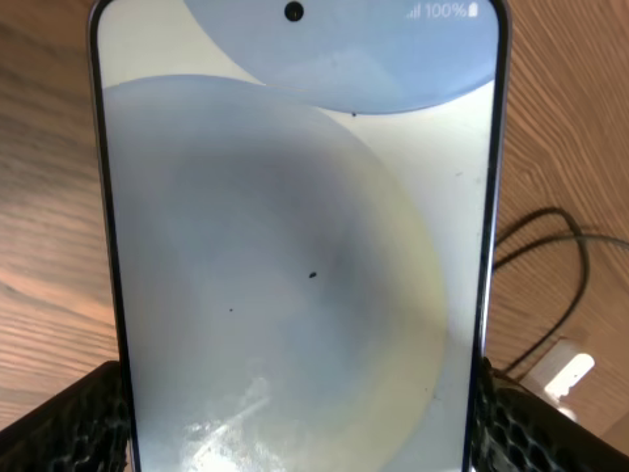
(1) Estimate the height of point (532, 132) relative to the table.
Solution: 0 mm
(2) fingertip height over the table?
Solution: 144 mm
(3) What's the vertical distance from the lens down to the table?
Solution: 201 mm
